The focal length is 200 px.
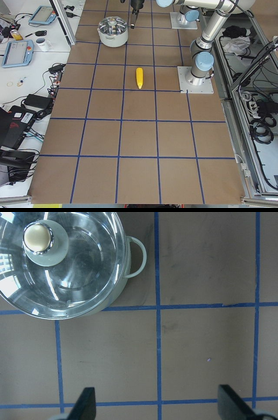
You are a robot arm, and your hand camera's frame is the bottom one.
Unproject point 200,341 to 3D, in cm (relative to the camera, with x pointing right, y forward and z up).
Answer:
(14.4, 48.7, -6.5)

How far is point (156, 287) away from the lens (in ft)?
1.559

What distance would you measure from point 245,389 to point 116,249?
1.489 ft

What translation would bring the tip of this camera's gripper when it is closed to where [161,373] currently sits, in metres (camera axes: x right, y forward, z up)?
(0.037, 0.335, -0.085)

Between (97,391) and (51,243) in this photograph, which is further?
(97,391)

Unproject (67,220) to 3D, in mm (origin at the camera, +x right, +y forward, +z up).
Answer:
(-137, 374, 176)

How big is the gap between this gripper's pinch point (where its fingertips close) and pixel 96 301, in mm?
226

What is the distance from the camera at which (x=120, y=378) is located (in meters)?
0.495

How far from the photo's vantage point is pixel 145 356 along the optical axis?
0.490m

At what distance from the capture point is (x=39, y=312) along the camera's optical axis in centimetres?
35.4

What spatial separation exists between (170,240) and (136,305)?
17.0 centimetres

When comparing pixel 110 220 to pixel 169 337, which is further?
pixel 169 337

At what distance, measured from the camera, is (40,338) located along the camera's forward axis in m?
0.486

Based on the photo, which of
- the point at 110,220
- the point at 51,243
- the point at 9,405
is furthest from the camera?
the point at 9,405

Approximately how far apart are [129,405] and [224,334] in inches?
11.58

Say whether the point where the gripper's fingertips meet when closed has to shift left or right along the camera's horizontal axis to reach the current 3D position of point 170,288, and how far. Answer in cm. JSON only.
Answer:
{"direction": "right", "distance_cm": 5.6}

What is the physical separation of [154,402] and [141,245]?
0.373 meters

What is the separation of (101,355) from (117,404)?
0.435 ft

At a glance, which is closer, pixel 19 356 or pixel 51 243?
pixel 51 243

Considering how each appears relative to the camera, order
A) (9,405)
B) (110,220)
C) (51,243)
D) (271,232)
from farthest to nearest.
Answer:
1. (9,405)
2. (271,232)
3. (110,220)
4. (51,243)

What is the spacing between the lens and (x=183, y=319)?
48.2 centimetres

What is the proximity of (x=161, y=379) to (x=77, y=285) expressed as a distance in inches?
11.69

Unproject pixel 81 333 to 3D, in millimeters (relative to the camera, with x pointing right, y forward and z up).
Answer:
(-144, 485, -45)

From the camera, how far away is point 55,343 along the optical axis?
48.7 centimetres

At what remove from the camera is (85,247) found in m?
0.374

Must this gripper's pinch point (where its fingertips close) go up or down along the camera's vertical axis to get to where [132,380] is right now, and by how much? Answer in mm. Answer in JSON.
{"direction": "down", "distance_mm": 101}

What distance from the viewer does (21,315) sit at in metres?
0.480
